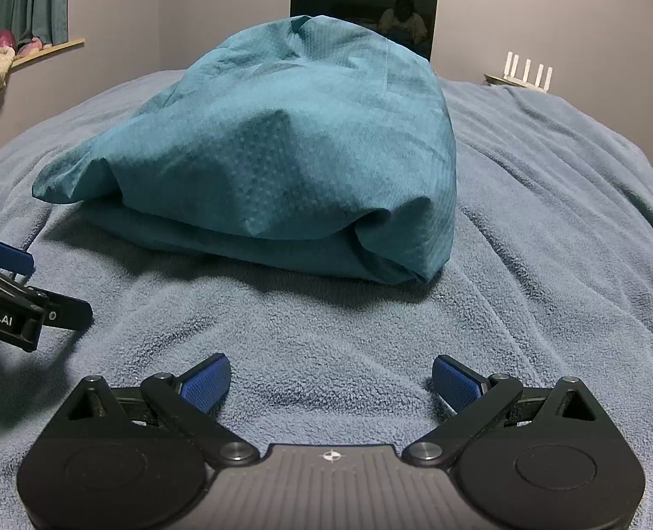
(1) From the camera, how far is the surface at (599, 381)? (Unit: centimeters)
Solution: 16.0cm
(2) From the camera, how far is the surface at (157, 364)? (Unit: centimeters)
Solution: 16.2cm
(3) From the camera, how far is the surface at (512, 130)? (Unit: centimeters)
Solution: 52.2cm
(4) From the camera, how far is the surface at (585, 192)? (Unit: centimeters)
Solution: 36.4cm
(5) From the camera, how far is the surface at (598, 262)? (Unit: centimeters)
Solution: 25.5cm
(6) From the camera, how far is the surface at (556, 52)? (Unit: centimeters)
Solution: 131.3cm
